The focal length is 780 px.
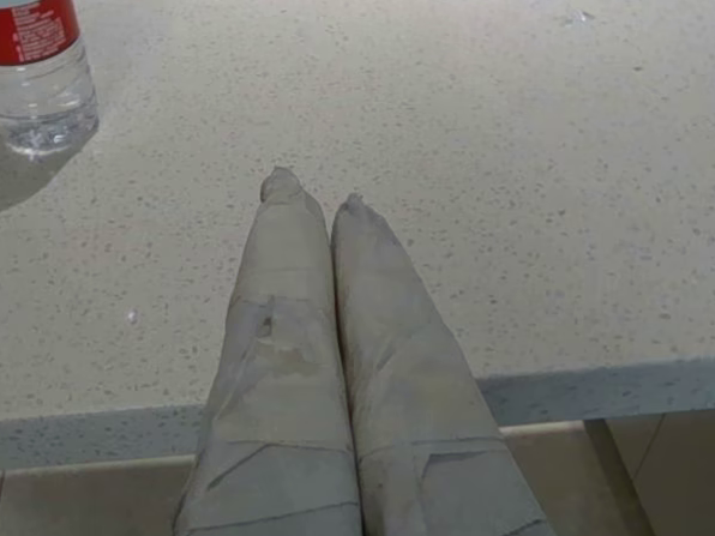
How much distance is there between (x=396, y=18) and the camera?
1.855ft

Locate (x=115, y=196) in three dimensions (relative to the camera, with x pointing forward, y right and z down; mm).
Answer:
(423, -136, -41)

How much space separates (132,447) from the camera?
33.2 cm

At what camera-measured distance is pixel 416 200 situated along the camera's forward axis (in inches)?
16.50

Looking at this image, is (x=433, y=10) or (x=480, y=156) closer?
(x=480, y=156)

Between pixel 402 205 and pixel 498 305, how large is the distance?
81 millimetres

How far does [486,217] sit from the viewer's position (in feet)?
1.346

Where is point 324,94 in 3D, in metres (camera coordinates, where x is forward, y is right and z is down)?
(0.494, -0.021, -0.111)

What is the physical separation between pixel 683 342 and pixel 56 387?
27.6 cm

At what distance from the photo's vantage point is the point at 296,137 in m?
0.462

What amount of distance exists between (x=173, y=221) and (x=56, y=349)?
9.9 centimetres

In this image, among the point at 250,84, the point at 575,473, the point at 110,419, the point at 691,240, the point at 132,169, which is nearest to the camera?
the point at 110,419

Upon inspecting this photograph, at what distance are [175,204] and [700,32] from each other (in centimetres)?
37.0

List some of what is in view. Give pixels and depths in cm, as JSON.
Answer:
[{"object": "bottle", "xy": [19, 12], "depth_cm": 39.3}]

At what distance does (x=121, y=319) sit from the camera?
0.356 meters

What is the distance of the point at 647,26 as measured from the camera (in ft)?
1.804

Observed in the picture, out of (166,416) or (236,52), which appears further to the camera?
(236,52)

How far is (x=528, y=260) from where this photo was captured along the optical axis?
0.387 metres
